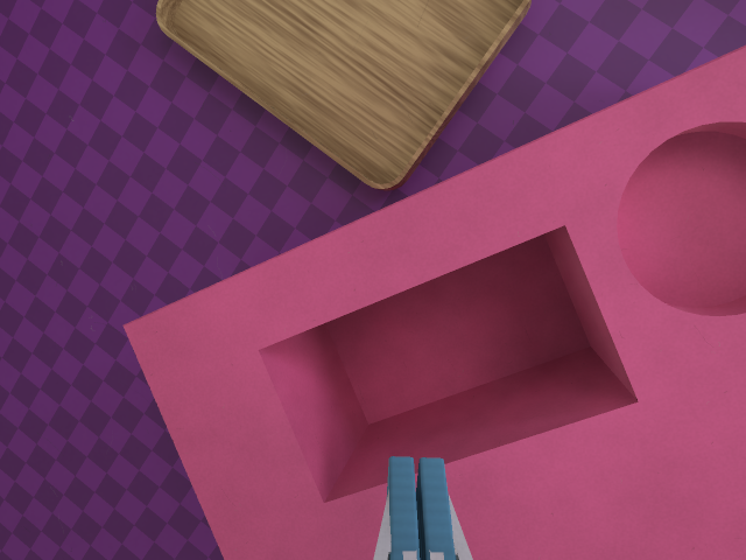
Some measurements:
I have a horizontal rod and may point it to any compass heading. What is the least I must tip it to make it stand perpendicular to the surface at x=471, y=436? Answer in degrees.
0

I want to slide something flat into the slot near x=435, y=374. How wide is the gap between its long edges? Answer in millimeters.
49

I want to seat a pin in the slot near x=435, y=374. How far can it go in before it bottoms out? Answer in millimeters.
63

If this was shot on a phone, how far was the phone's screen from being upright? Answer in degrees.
77

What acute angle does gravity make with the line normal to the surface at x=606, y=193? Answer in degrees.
0

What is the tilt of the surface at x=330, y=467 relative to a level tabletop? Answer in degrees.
90

